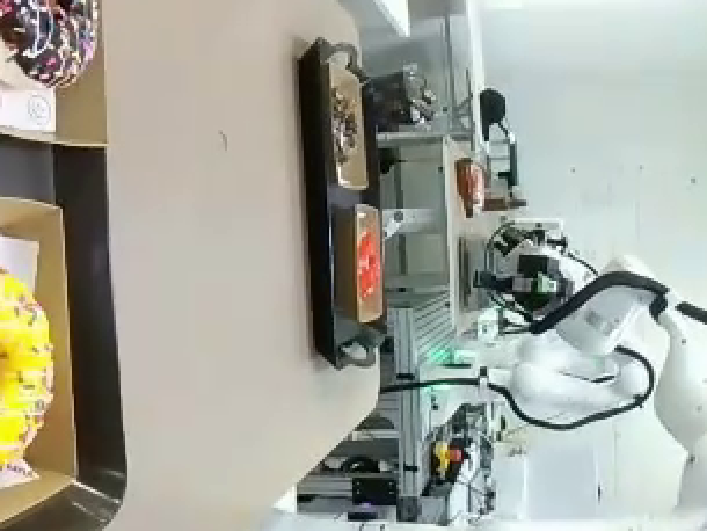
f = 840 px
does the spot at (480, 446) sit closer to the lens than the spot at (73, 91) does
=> No
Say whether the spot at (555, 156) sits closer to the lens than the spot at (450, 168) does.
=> No
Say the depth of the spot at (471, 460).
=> 2.90m
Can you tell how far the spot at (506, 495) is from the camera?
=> 3.03m
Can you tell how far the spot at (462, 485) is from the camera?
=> 2.87m
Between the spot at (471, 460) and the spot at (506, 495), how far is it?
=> 0.26m
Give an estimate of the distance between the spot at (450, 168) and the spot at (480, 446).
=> 0.99m
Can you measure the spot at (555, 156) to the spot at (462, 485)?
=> 2.25m
